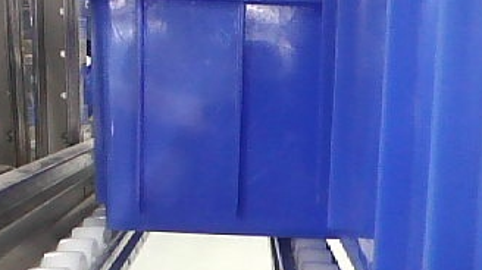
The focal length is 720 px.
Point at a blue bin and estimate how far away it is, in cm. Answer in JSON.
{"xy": [213, 122], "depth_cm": 51.1}
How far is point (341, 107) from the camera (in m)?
0.446
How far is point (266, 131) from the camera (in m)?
0.515
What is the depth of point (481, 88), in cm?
18.9
